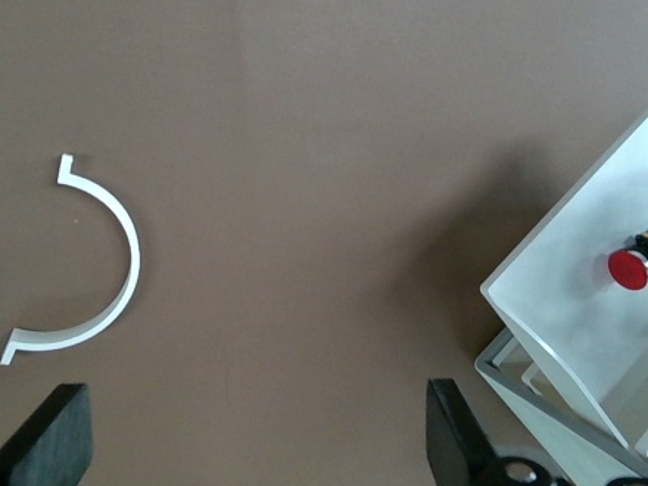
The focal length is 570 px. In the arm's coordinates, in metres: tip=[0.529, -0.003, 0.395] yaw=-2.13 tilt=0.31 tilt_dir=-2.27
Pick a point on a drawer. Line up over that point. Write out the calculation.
Drawer: at (558, 318)
Spot straight below the gripper: (160, 193)
Offset right in the image ≈ 0.340 m
Offset up in the image ≈ -0.115 m
Image right, in the arm's axes = (cos(yaw), sin(yaw)) = (cos(-2.13), sin(-2.13)) = (-0.531, -0.848)
Image up, in the arm's axes = (-sin(yaw), cos(yaw)) = (0.848, -0.531)
Move = offset right × image right + offset up × image up = 0.340 × (-0.531, -0.848) + (-0.115) × (0.848, -0.531) = (-0.278, -0.227) m
Target = tip + move = (0.529, -0.003) + (-0.278, -0.227) = (0.251, -0.230) m
Length of the move = √((-0.278)² + (-0.227)²) = 0.359 m
Lined up already (within 0.02 m)? 0.359 ≥ 0.02, so no
